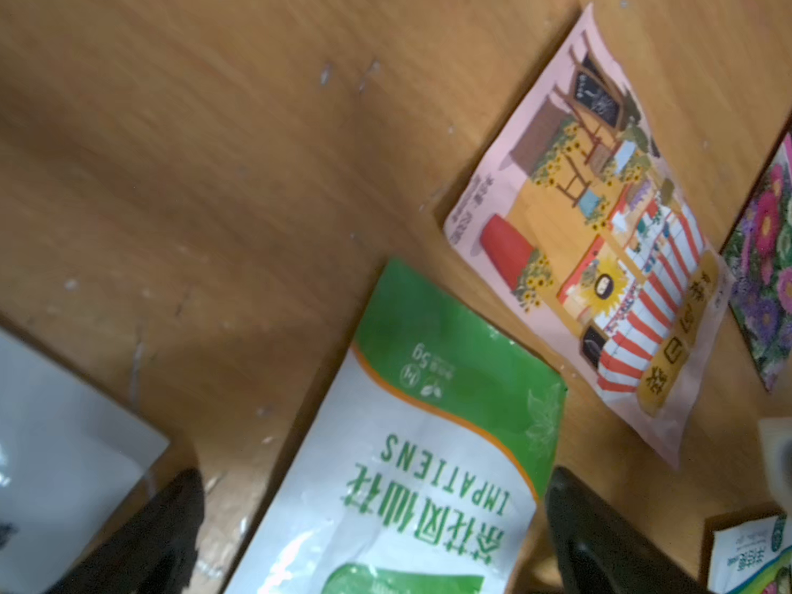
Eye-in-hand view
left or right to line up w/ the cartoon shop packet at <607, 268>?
That's right.

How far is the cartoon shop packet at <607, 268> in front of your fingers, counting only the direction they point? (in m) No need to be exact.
0.09 meters.

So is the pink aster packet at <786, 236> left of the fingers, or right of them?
I'd say right.

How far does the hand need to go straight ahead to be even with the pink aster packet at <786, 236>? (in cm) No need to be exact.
The pink aster packet at <786, 236> is 17 centimeters ahead.

